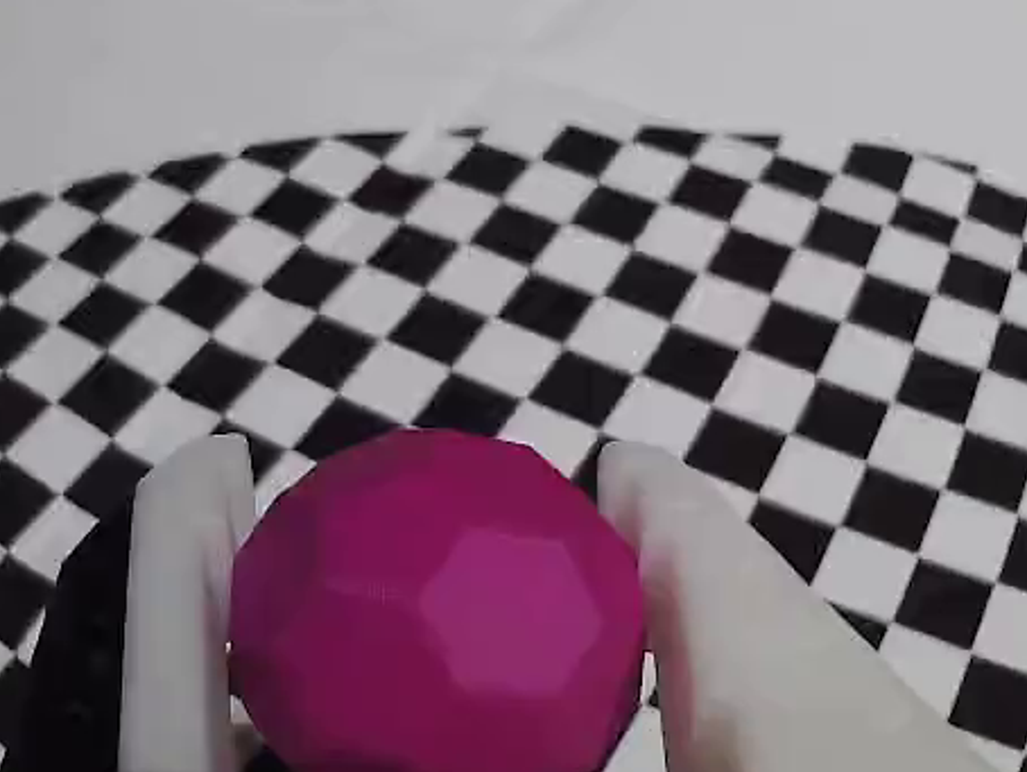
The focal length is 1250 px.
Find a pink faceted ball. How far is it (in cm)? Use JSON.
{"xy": [439, 619], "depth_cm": 8.9}
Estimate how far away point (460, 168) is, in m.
0.363
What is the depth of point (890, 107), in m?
0.379
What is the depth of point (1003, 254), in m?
0.326
